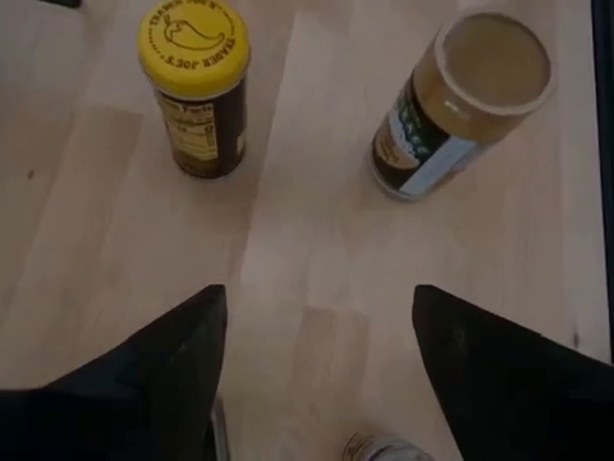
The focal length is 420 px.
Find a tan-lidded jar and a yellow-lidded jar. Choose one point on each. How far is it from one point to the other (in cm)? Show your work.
Tan-lidded jar: pixel (481, 78), depth ≈ 18.5 cm
Yellow-lidded jar: pixel (195, 44), depth ≈ 17.7 cm
Gap in the image plane ≈ 12.7 cm
Depth gap = 18.5 − 17.7 = 0.8 cm
Total distance = √(gap in the image plane² + depth gap²) = √(12.7² + 0.8²) = 12.7 cm
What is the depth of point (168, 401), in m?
0.07
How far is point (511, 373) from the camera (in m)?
0.07
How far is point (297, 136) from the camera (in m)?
0.29
